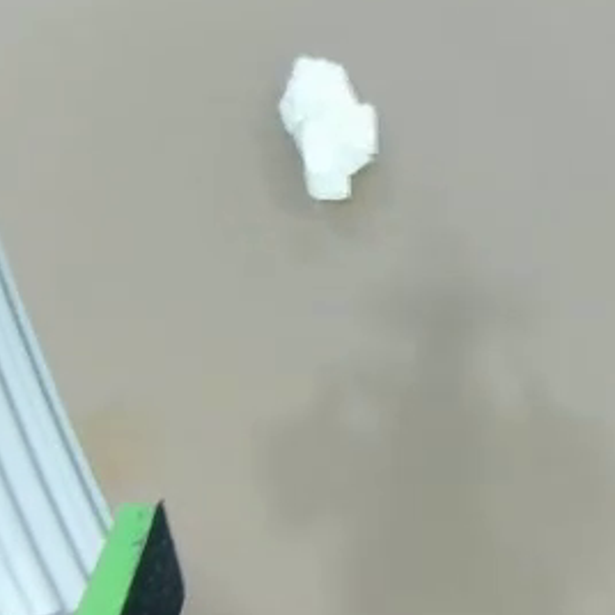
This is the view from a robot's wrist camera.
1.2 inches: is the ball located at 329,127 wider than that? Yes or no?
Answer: yes
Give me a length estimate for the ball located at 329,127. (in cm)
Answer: Best guess, 6.9 centimetres.
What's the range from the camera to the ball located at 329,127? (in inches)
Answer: About 16.1 inches from the camera.
